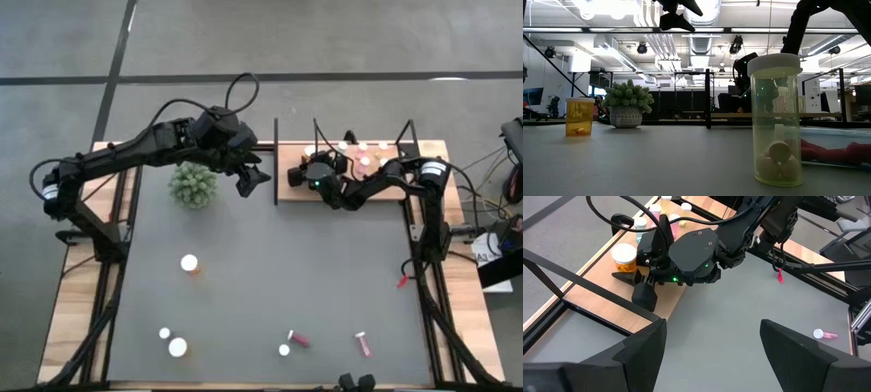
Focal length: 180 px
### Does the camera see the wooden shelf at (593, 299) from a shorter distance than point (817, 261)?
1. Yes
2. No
1

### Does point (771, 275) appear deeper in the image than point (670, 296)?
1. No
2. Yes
2

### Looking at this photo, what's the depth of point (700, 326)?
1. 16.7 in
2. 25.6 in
1

